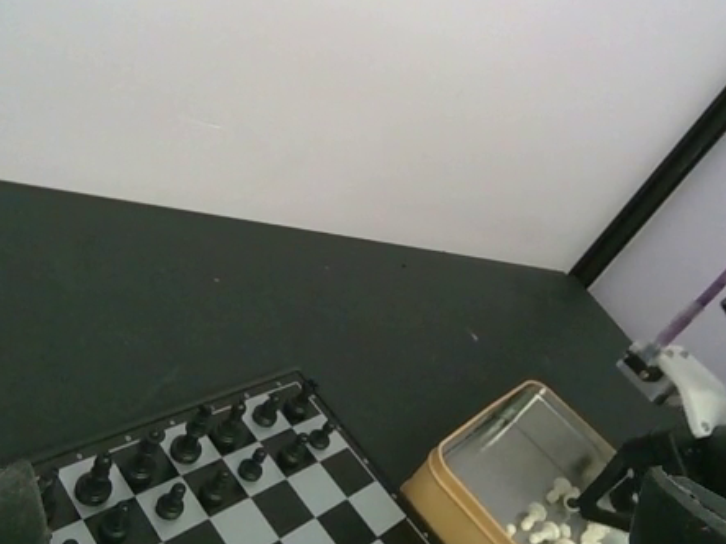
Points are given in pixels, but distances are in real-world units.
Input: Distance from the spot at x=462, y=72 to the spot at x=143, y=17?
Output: roughly 326mm
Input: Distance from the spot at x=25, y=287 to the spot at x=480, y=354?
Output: roughly 437mm
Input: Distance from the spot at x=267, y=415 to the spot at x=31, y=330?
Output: roughly 174mm
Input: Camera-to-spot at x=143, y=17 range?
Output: roughly 518mm
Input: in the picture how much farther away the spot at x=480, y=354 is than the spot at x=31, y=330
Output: roughly 245mm
